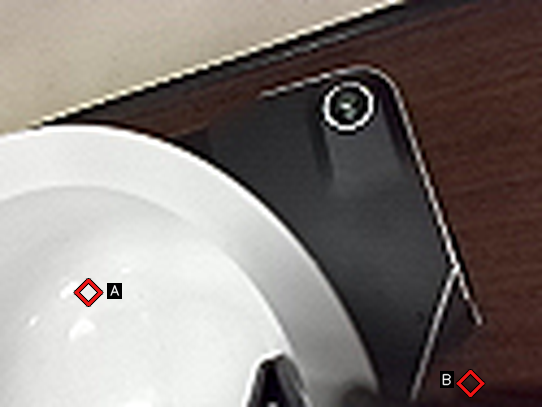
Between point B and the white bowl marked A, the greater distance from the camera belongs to point B.
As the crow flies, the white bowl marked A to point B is 36.2 centimetres.
